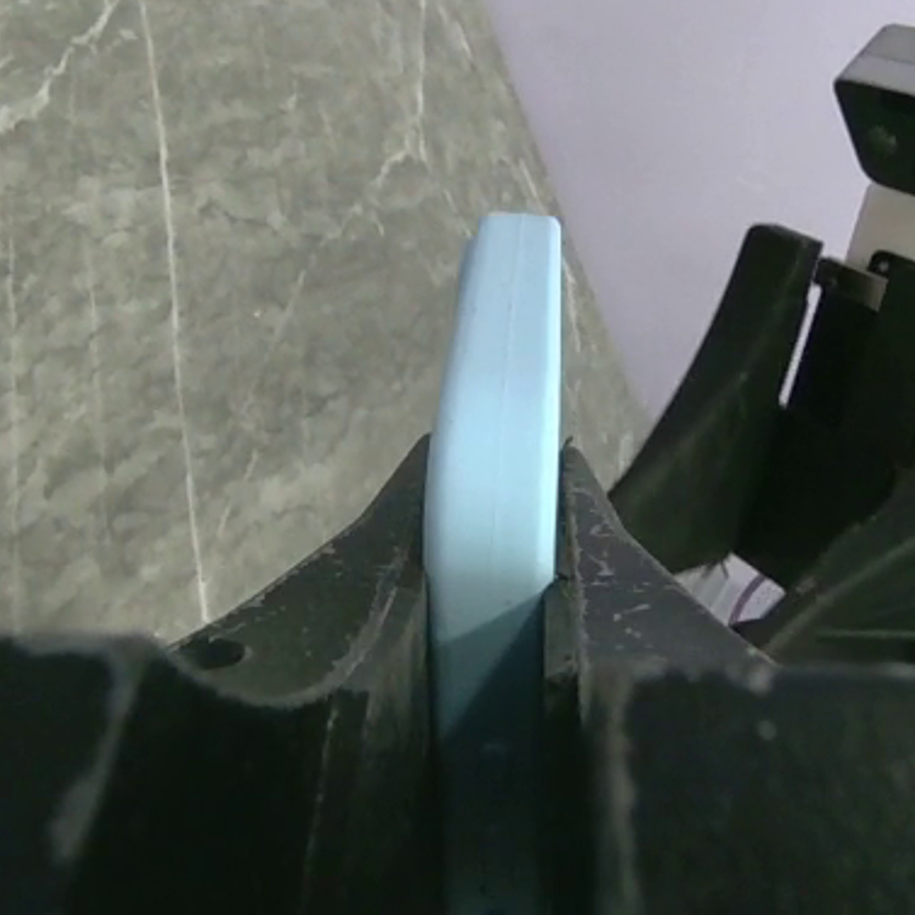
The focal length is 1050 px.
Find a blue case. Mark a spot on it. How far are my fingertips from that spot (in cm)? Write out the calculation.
Where the fingertips would meet: pixel (510, 462), depth: about 14.9 cm
Blue case: pixel (493, 447), depth: about 10.3 cm
Forward = object depth - fingertip depth = 10.3 - 14.9 = -4.6 cm
Right of the fingertips: about 0.0 cm
Down from the fingertips: about -0.7 cm
Total distance = sqrt(forward^2 + right^2 + down^2) = sqrt((-4.6)^2 + 0.0^2 + (-0.7)^2) = 4.7 cm
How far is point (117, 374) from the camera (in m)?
0.403
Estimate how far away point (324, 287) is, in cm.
53.4
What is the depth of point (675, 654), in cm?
7.7
